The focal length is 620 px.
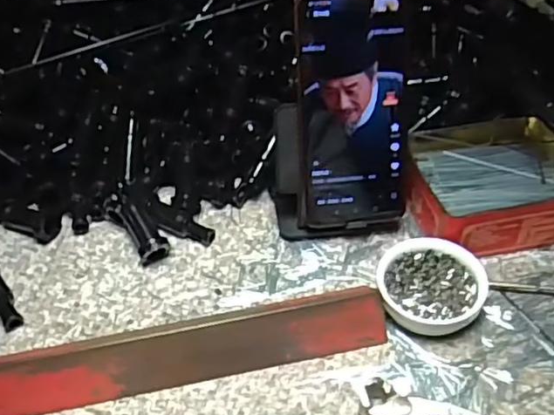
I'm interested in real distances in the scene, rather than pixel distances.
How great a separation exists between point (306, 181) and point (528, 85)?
200 millimetres

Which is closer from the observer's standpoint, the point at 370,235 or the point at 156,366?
the point at 156,366

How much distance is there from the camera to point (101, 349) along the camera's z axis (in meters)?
0.39

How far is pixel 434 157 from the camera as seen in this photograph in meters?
0.51

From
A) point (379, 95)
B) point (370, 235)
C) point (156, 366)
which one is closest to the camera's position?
point (156, 366)

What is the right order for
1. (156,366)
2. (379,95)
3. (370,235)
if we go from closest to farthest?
(156,366) < (379,95) < (370,235)

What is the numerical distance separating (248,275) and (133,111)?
185 millimetres

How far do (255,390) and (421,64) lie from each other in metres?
0.33

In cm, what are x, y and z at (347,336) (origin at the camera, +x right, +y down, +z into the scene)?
(4.7, 8.6, 41.2)

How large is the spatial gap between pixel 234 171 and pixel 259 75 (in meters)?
0.08

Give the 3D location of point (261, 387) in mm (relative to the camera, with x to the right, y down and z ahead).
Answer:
(-10, 115, 395)

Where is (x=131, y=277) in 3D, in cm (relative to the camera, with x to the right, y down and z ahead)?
(-10.9, 5.3, 46.4)

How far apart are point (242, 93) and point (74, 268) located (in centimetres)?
19.3

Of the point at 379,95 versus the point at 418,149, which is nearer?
the point at 379,95

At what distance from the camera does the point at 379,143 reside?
454 mm

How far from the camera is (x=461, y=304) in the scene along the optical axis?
414 mm

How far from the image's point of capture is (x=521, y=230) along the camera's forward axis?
462mm

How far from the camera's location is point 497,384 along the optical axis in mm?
392

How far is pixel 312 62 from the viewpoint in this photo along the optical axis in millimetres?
430

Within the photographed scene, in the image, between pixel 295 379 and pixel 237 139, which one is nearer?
pixel 295 379

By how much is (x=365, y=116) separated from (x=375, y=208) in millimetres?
70

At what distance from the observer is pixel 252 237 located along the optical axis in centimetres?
49.2

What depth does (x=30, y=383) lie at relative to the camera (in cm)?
38.7
